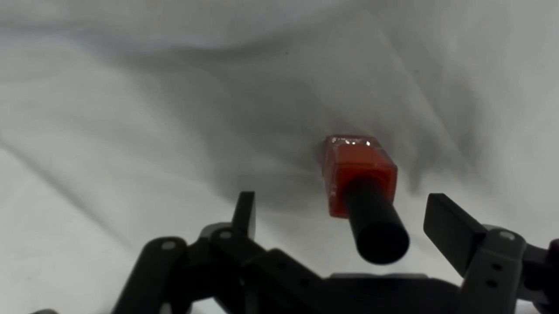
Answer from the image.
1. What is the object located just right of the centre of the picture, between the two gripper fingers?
A red nail polish bottle
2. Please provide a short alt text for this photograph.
A robotic gripper is positioned around a small item on a wrinkled white cloth.
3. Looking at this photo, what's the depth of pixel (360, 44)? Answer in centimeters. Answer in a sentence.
It's roughly 15.6 centimetres from the lens.
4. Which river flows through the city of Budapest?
The Danube flows through Budapest.
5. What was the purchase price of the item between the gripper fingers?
The purchase price cannot be determined from the photograph.
